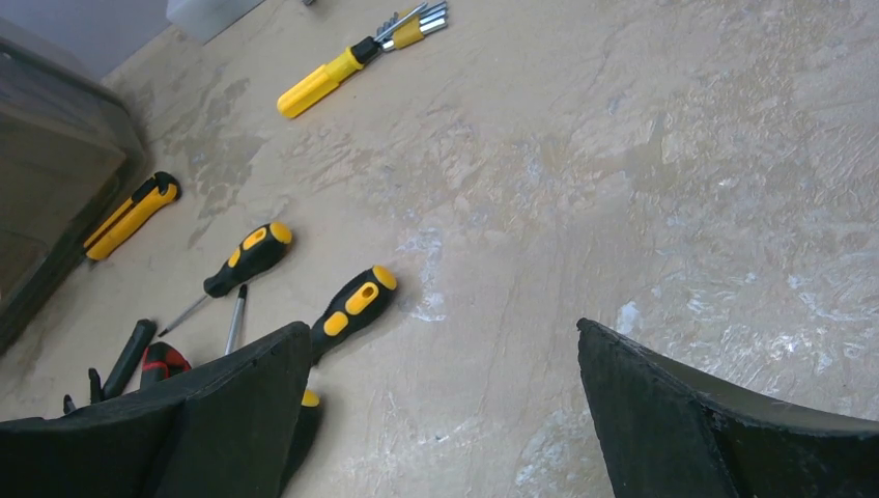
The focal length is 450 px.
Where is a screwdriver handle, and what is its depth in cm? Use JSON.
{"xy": [364, 296], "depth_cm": 25.8}
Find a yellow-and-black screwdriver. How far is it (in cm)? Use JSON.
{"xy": [263, 246], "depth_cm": 31.4}
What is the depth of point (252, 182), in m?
0.38
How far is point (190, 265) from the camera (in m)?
0.38
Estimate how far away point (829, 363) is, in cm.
17.2
